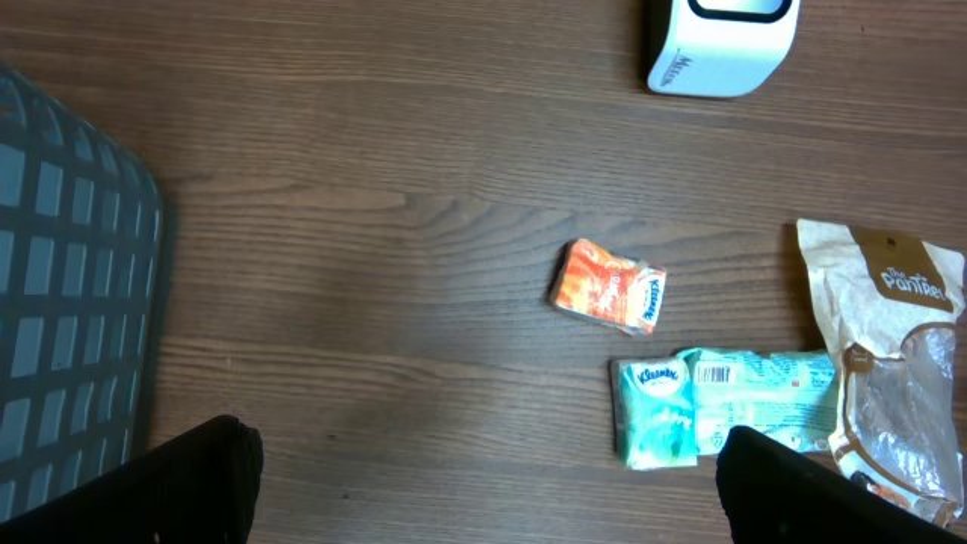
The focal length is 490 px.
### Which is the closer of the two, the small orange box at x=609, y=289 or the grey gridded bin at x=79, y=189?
grey gridded bin

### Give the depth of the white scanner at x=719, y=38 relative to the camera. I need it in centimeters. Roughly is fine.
33

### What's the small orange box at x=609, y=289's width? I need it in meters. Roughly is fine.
0.05

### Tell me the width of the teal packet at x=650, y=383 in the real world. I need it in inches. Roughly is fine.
2

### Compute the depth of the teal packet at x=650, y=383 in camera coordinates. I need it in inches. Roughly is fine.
14

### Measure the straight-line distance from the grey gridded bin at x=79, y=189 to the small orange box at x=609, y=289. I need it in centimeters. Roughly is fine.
31

